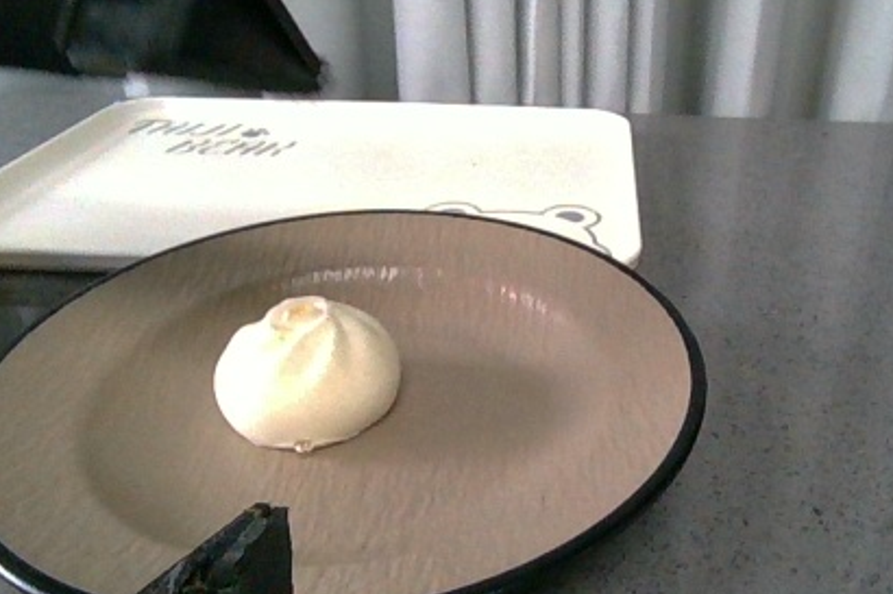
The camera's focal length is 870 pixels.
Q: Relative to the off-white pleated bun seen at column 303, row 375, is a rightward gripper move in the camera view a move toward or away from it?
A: away from
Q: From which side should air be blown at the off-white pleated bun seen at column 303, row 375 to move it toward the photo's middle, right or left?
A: left
